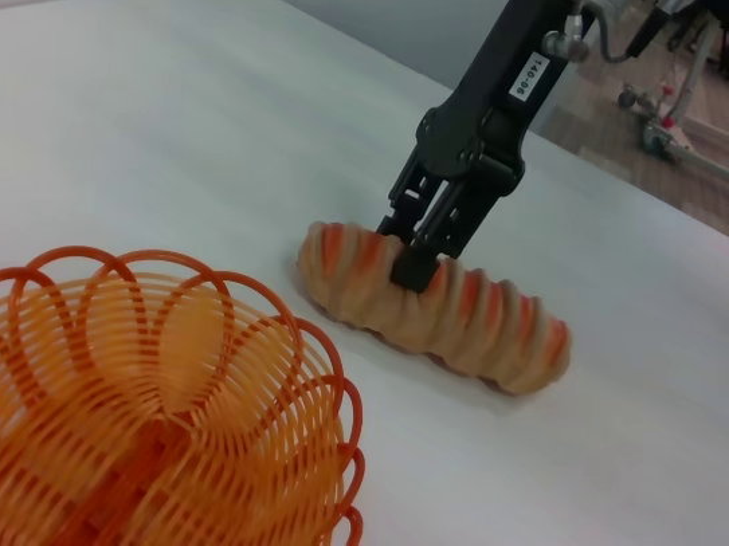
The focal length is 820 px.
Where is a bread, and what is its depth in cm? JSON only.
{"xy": [494, 334], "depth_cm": 37.4}
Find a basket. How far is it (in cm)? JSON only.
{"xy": [118, 405], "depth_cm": 28.1}
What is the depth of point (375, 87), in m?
0.697
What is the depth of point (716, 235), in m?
0.718
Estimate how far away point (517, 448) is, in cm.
36.3
